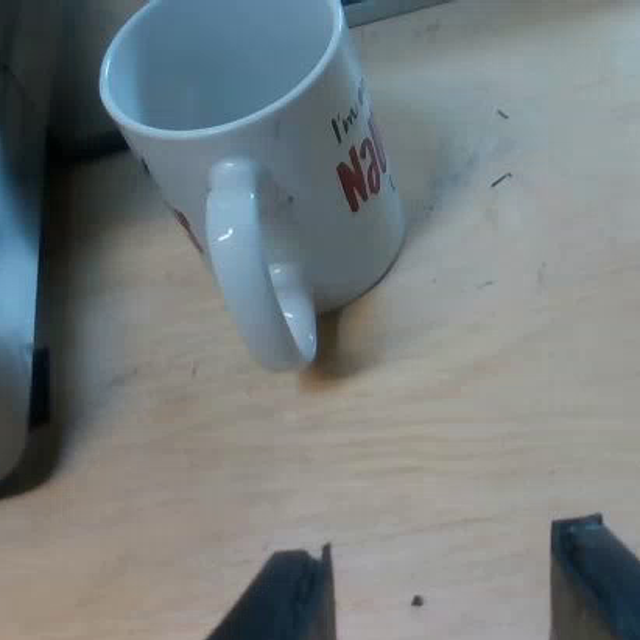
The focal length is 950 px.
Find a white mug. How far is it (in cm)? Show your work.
Position in the image: (263, 156)
Edge pixels: (177, 213), (368, 98)
Apparent size = sqrt((368 - 177)^2 + (213 - 98)^2) = 223 px
Real size ≈ 7.2 cm
Depth = focal length * real size / apparent size = 950 * 7.2 / 223 = 30.7 cm
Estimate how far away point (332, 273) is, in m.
0.330
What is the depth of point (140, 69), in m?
0.311
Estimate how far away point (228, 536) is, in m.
0.309
